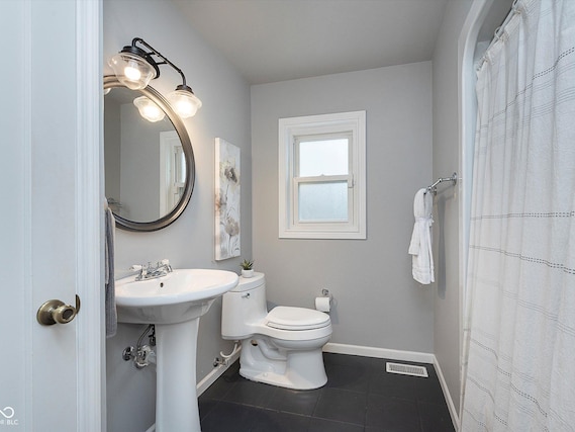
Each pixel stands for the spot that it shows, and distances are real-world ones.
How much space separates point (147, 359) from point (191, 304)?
528 millimetres

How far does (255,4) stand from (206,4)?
29 centimetres

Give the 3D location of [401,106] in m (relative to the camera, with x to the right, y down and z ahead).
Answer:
(0.96, -0.91, 2.16)

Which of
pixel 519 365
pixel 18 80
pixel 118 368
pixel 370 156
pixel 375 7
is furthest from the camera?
pixel 370 156

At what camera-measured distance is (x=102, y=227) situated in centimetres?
81

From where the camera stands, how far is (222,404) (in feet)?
5.51

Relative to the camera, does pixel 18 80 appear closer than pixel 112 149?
Yes

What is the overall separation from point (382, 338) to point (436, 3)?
7.87 feet

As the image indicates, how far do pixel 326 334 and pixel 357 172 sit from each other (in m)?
1.33

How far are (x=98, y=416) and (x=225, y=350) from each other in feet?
4.53

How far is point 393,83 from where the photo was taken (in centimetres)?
218

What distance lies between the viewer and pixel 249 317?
192 cm

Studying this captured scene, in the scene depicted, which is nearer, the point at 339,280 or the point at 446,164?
the point at 446,164

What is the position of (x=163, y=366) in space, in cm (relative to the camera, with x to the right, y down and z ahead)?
(-58, 71, 128)

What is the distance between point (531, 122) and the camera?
0.73 meters

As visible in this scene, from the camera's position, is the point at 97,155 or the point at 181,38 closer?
the point at 97,155

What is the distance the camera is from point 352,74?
2283 millimetres

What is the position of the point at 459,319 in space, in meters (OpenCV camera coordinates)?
(0.89, 0.53, 1.32)

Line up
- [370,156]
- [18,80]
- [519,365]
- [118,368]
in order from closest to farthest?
1. [18,80]
2. [519,365]
3. [118,368]
4. [370,156]

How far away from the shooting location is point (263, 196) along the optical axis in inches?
99.2

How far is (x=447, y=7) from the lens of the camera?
154 centimetres

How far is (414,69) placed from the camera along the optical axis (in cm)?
213

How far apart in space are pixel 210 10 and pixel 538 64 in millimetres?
1732
